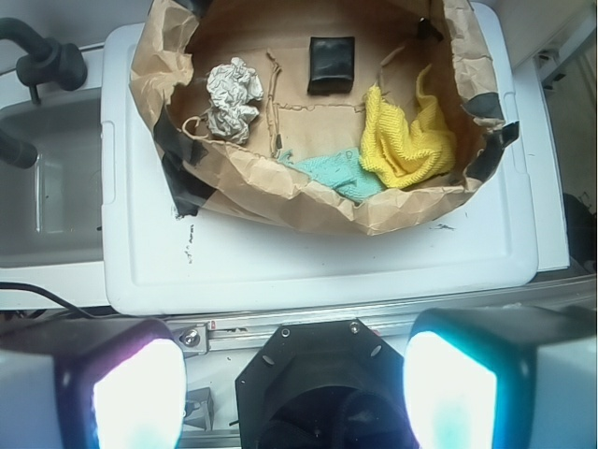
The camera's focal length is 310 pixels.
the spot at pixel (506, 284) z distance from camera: 0.29m
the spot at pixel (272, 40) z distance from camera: 0.31m
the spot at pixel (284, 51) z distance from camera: 0.31m
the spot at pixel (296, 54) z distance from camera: 0.31m
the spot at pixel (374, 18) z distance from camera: 0.30m
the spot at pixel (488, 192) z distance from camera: 0.30m
